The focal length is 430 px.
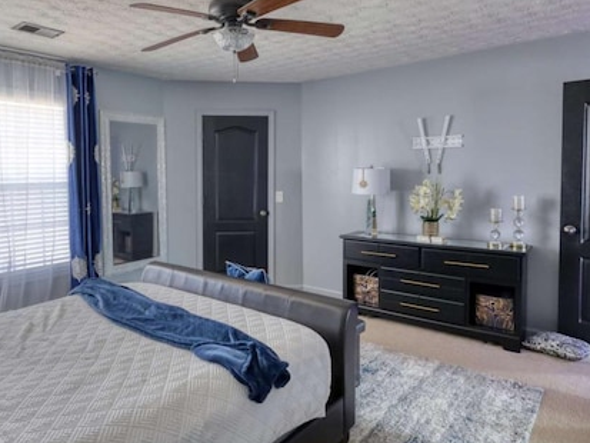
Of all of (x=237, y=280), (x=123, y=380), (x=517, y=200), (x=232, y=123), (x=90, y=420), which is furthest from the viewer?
(x=232, y=123)

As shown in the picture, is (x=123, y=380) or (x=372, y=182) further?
(x=372, y=182)

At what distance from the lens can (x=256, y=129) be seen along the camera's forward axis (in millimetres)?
4840

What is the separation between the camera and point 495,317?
3804 millimetres

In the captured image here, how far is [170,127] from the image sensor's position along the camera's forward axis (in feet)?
15.0

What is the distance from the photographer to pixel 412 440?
242cm

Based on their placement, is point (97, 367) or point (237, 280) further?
point (237, 280)

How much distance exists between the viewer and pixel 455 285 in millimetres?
3875

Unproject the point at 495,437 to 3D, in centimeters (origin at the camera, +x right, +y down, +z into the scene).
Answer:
(101, 111, 250)

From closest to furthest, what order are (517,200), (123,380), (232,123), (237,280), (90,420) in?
(90,420), (123,380), (237,280), (517,200), (232,123)

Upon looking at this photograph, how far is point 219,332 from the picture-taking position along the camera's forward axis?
200 cm

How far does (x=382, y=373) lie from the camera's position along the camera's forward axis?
316 cm

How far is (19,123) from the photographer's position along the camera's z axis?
3347mm

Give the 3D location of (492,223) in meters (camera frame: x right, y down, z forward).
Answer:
(1.68, 0.00, 4.05)

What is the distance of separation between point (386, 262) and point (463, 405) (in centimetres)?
151

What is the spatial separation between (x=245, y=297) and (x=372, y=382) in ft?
3.65

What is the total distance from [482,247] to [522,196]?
1.92 ft

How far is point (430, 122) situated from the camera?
4277 millimetres

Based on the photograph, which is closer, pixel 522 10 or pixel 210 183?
pixel 522 10

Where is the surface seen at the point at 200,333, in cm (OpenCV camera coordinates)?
(-45, 52, 201)

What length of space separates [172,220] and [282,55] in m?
2.15

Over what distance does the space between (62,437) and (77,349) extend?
0.70m

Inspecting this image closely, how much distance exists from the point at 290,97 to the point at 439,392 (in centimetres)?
331
